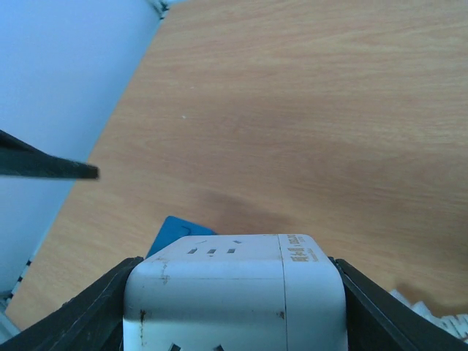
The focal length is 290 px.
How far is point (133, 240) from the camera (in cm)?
40.9
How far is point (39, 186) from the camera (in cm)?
55.7
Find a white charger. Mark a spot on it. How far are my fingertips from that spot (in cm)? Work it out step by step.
Where the fingertips would meet: at (233, 275), depth ≈ 9.5 cm
White charger: at (213, 292), depth ≈ 7.1 cm
Ahead = object depth - fingertip depth = 7.1 - 9.5 = -2.4 cm
Right of the fingertips ≈ -0.5 cm
Down from the fingertips ≈ -0.4 cm
Straight-line distance = √(ahead² + right² + down²) = √((-2.4)² + (-0.5)² + (-0.4)²) = 2.5 cm
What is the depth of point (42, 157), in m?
0.11
